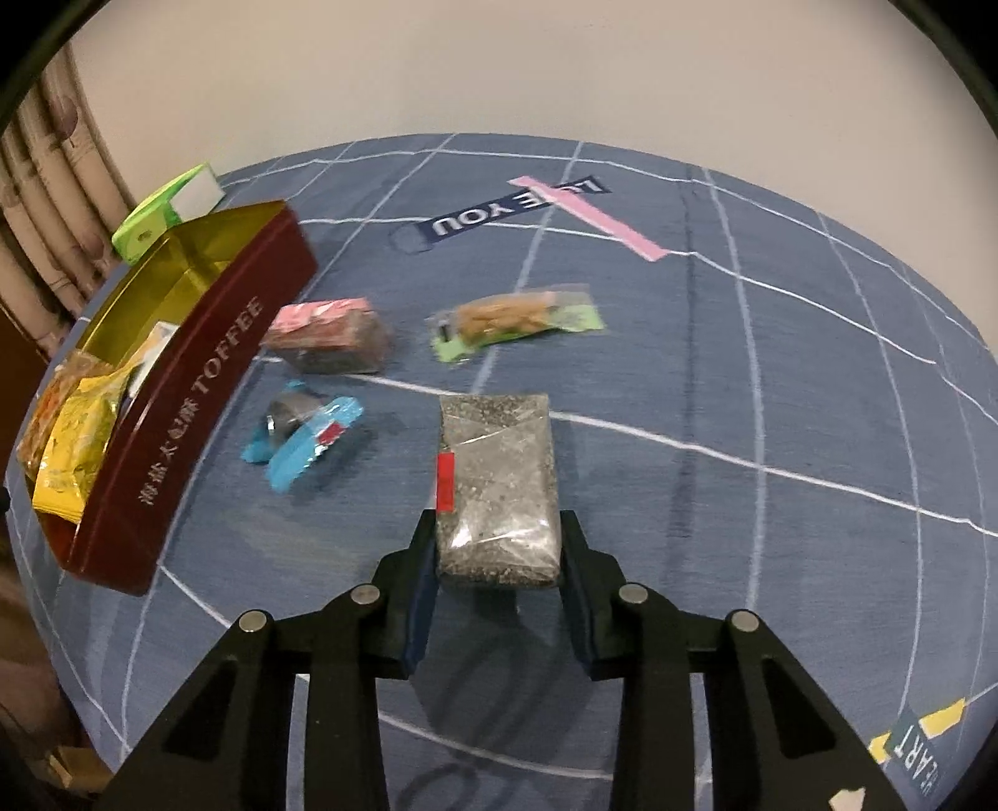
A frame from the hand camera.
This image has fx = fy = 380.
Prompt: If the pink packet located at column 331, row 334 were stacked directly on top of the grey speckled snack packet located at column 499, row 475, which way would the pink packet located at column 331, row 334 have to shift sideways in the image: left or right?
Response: Right

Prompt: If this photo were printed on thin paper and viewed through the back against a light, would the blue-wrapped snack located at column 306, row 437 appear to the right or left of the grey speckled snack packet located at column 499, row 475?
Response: Right

